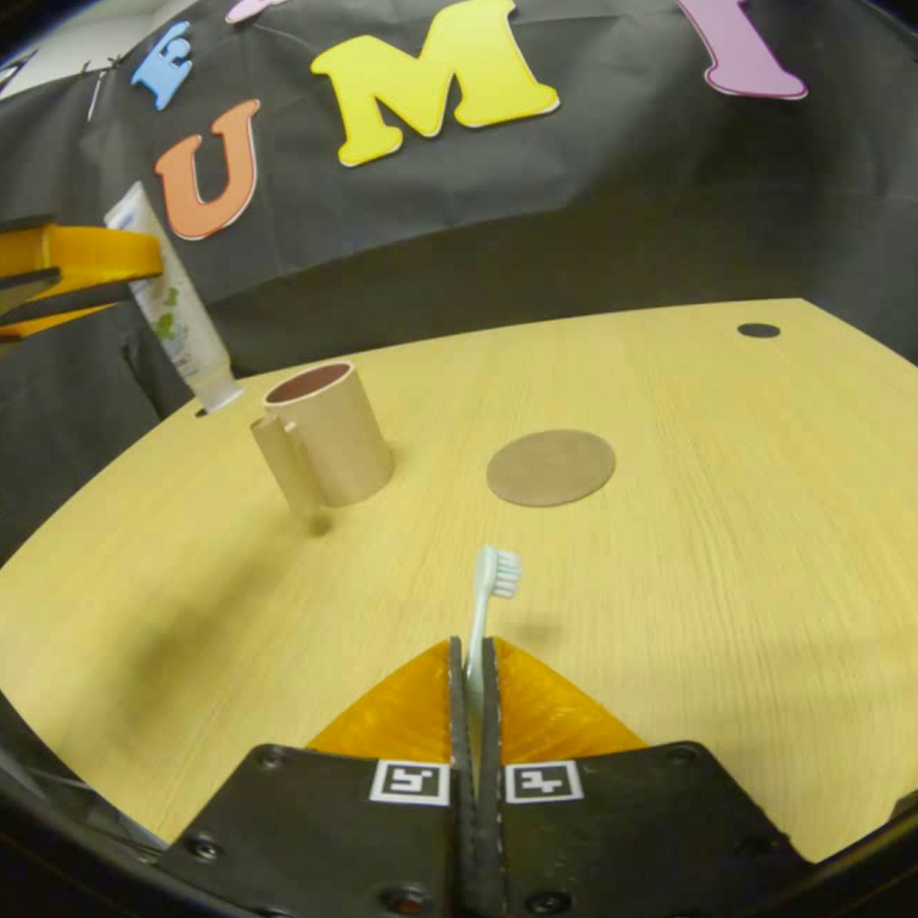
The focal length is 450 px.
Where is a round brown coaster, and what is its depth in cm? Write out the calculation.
Position in the image: (554, 464)
Opposite edges: (489, 477), (613, 459)
Apparent span = sqrt((613 - 489)^2 + (477 - 459)^2) = 125 px
Physical span: about 8.8 cm
Distance = focal length * physical span / apparent span = 450 * 8.8 / 125 = 31.7 cm
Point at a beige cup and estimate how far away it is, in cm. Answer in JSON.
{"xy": [317, 405], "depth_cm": 27.7}
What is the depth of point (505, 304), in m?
0.671
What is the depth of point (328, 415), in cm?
28.5
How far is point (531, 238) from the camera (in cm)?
59.2
